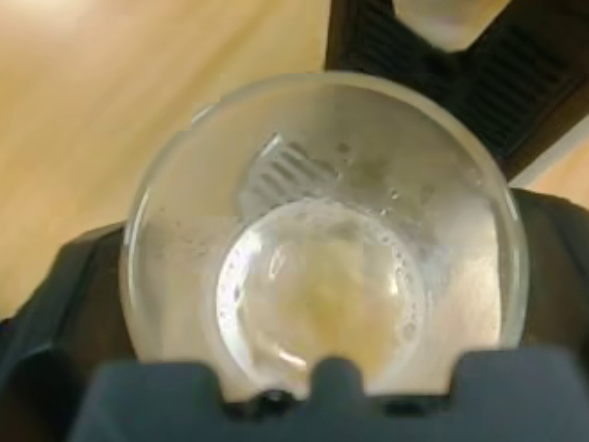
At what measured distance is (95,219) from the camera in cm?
23.9

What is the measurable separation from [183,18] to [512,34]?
176 mm

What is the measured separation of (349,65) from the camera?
0.20 metres

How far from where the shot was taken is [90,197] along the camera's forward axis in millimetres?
241

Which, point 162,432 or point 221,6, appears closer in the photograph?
point 162,432

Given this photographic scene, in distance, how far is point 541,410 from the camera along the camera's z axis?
0.05 metres

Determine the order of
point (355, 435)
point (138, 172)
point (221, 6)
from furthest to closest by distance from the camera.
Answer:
point (221, 6) → point (138, 172) → point (355, 435)

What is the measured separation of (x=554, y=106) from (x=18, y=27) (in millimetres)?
240

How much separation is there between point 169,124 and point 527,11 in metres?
0.17

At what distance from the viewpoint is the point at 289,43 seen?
0.27 m

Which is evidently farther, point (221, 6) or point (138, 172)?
point (221, 6)

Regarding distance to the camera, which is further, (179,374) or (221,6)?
(221,6)

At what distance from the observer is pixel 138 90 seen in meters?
0.26

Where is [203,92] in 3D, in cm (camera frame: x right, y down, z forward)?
(-4.3, -6.0, 25.6)

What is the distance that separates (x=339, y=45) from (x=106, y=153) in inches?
4.71

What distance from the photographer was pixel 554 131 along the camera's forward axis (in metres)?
0.16

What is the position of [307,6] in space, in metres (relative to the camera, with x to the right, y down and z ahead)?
(0.006, -0.106, 0.271)

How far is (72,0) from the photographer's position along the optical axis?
26.7 cm

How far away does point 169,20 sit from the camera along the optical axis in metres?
0.27

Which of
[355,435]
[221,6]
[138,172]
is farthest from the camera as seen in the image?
[221,6]

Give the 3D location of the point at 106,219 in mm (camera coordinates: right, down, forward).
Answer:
(-83, -1, 239)

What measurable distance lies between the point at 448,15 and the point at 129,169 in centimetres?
18.0

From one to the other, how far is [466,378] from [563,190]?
226 mm
